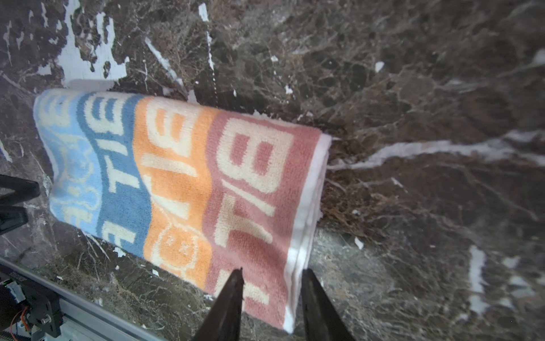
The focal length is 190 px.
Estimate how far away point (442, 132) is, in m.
0.101
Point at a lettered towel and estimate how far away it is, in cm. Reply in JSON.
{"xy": [192, 183], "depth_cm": 13.5}
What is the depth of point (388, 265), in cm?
12.2
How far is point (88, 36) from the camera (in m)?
0.175
